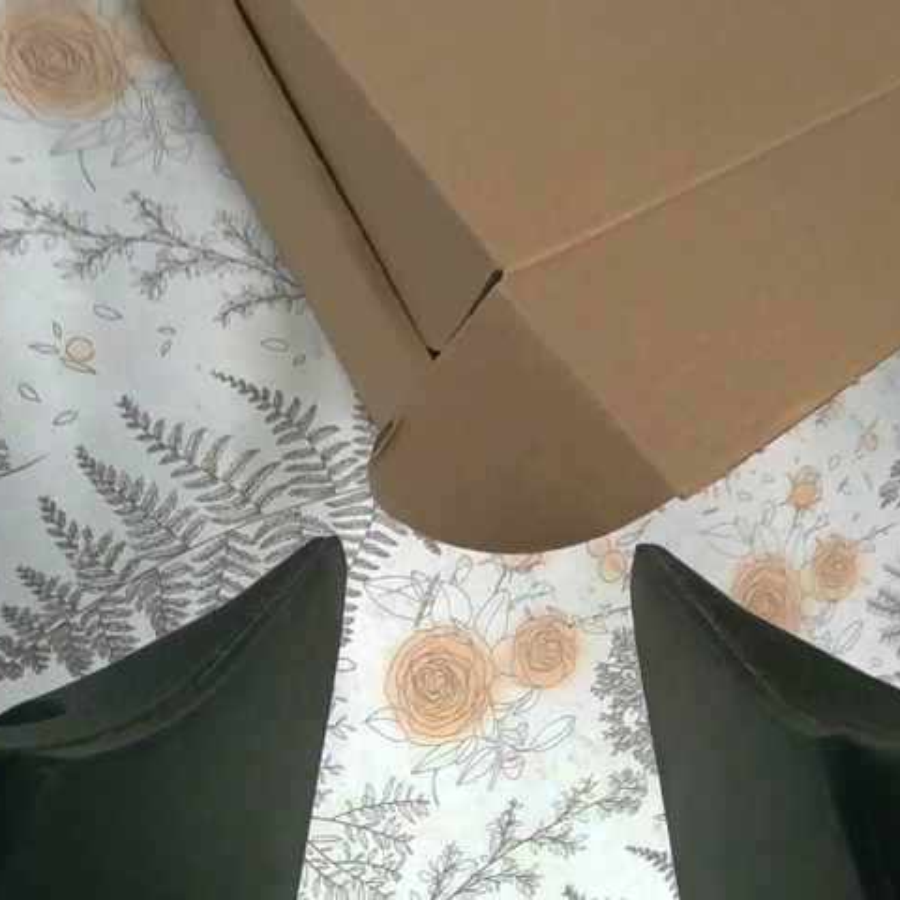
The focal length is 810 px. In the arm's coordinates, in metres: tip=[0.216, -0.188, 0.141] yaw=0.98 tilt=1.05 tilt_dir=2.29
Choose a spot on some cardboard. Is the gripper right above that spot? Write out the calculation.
Cardboard: at (630, 210)
Where the gripper would land: (334, 560)
Offset right in the image ≈ 0.024 m
Offset up in the image ≈ 0.068 m
Image right, in the arm's axes = (cos(yaw), sin(yaw)) = (cos(0.98), sin(0.98)) = (0.557, 0.830)
Image up, in the arm's axes = (-sin(yaw), cos(yaw)) = (-0.830, 0.557)
Move = offset right * image right + offset up * image up = 0.024 * (0.557, 0.830) + 0.068 * (-0.830, 0.557) = (-0.043, 0.058) m
New position = tip + move = (0.216, -0.188) + (-0.043, 0.058) = (0.173, -0.130) m
Distance to move = sqrt((-0.043)^2 + 0.058^2) = 0.072 m
Lined up (within 0.02 m)? 0.072 >= 0.02, so no
